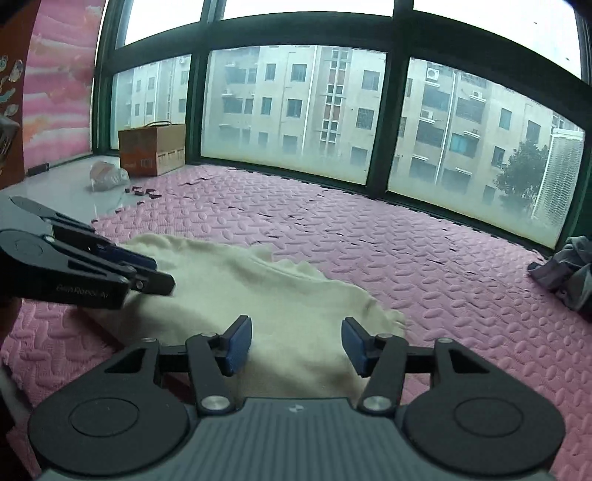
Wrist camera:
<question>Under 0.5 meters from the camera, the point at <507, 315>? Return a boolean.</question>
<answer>True</answer>
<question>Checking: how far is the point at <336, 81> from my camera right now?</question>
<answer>0.615 meters</answer>
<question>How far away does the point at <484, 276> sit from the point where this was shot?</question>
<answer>0.361 meters</answer>
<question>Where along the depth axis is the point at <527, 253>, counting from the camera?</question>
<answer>0.501 meters</answer>
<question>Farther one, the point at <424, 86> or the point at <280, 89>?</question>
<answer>The point at <280, 89></answer>
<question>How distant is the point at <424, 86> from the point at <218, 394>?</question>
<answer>0.739 meters</answer>
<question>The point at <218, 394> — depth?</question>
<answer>0.060 meters</answer>
